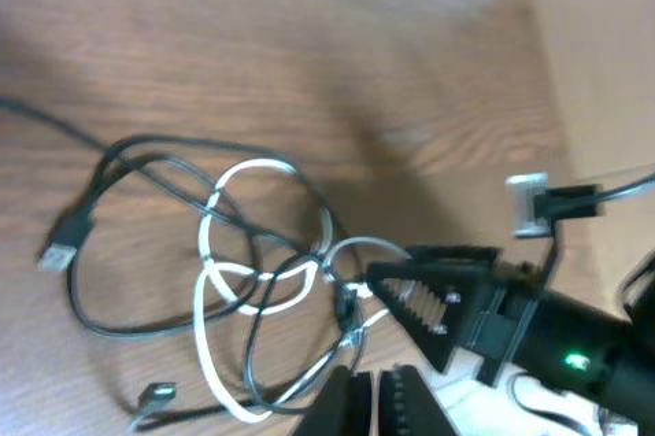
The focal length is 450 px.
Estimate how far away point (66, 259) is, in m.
0.249
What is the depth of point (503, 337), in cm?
25.5
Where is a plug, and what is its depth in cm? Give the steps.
Location: (73, 228)
Endpoints: (46, 269), (82, 213)
Size in the image = sqrt((82 - 46)**2 + (269 - 213)**2) = 67 px
True size ~ 3.6 cm
Depth = focal length * true size / size in the image = 450 * 3.6 / 67 = 24.2 cm
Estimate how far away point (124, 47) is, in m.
0.291
